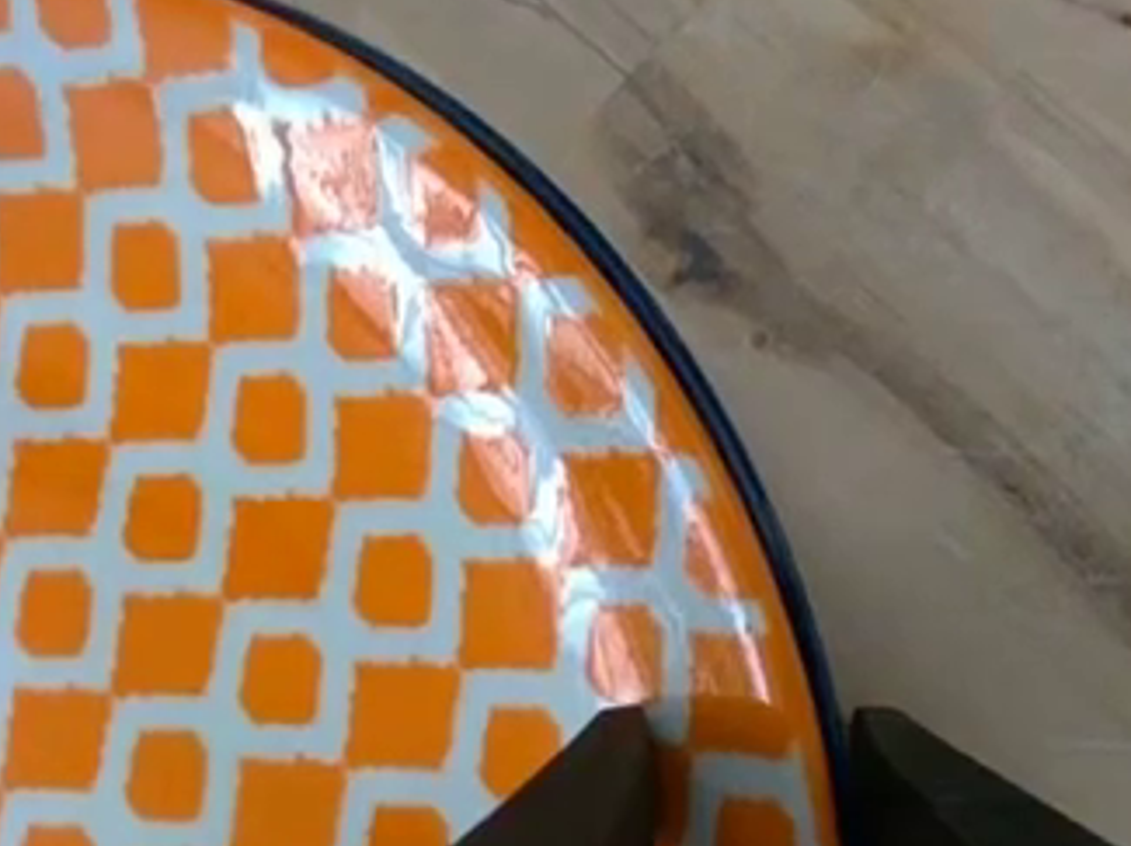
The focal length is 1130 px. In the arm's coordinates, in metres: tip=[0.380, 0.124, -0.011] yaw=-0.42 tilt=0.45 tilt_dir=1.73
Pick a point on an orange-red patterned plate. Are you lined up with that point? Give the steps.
Orange-red patterned plate: at (147, 496)
Where the gripper would land: (761, 758)
Gap right in the picture ≈ -0.066 m
Gap up in the picture ≈ 0.027 m
Picture right, in the arm's axes = (cos(yaw), sin(yaw)) = (cos(-0.42), sin(-0.42)) = (0.913, -0.408)
Picture up, in the arm's axes = (-sin(yaw), cos(yaw)) = (0.408, 0.913)
Move = gap right · picture right + gap up · picture up = -0.066 · (0.913, -0.408) + 0.027 · (0.408, 0.913) = (-0.049, 0.052) m
Goal = tip + move = (0.380, 0.124) + (-0.049, 0.052) = (0.331, 0.176) m
Length of the move = √((-0.049)² + 0.052²) = 0.071 m
Lined up (within 0.02 m)? 0.071 ≥ 0.02, so no
